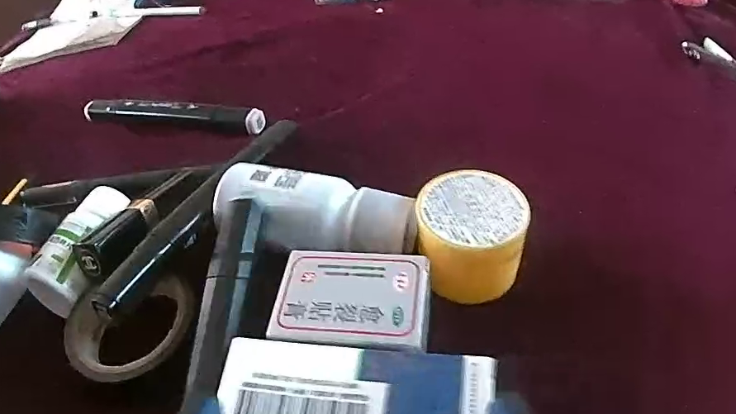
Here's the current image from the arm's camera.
Question: Which edge of the image, left or right, should be trimmed inward to remove the yellow tape roll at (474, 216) while keeping the white bottle at (57, 279)?
Answer: Right.

Question: If the white bottle at (57, 279) were packed so it is in the same image column as the yellow tape roll, would that mean pushing it right?
Answer: Yes.

